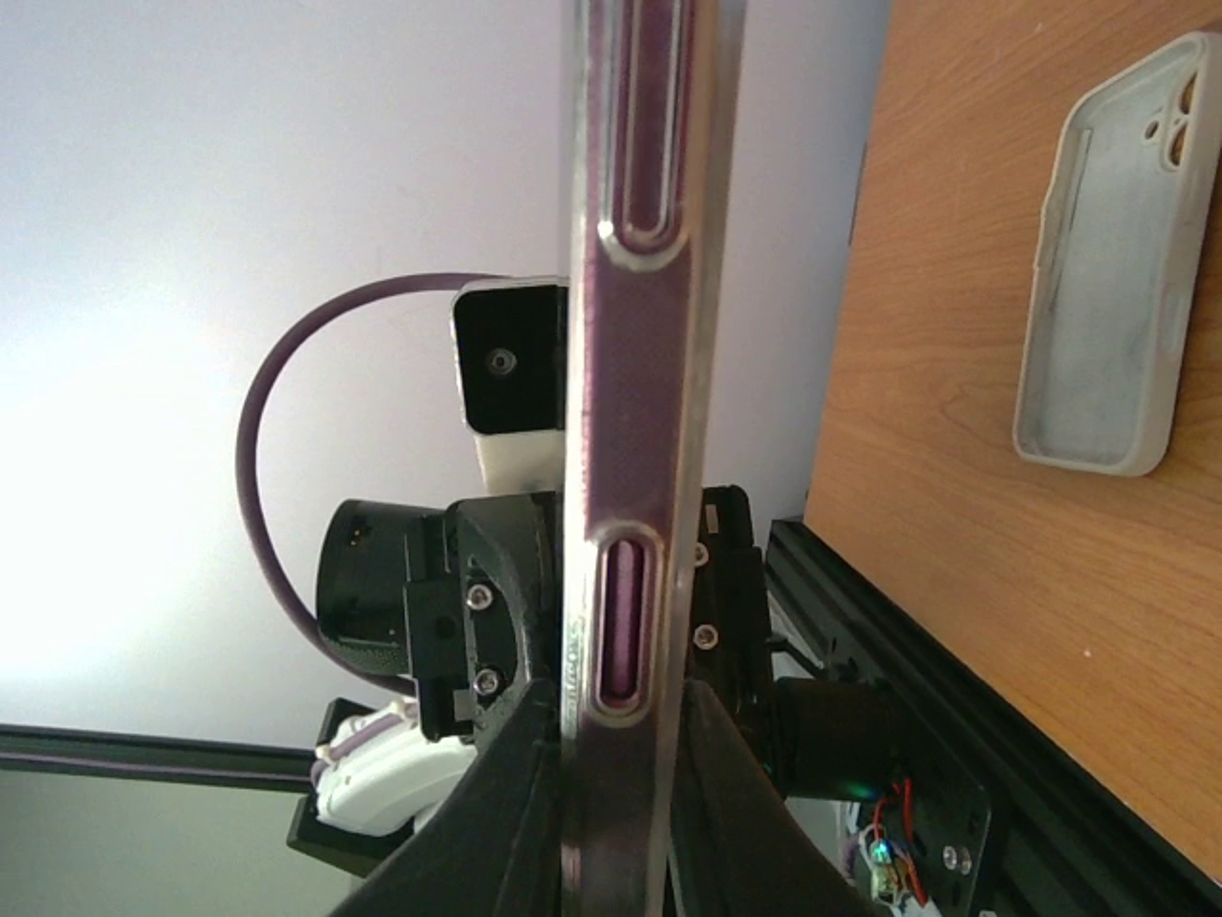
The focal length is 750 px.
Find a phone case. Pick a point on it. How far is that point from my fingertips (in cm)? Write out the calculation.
Where the fingertips would meet: pixel (621, 709), depth: about 9.6 cm
Phone case: pixel (1127, 205), depth: about 28.1 cm
Ahead = object depth - fingertip depth = 28.1 - 9.6 = 18.5 cm
Right of the fingertips: about 19.6 cm
Down from the fingertips: about -12.8 cm
Distance = sqrt(ahead^2 + right^2 + down^2) = sqrt(18.5^2 + 19.6^2 + (-12.8)^2) = 29.8 cm
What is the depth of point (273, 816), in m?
0.83
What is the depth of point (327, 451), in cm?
66.8
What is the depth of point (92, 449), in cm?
66.1
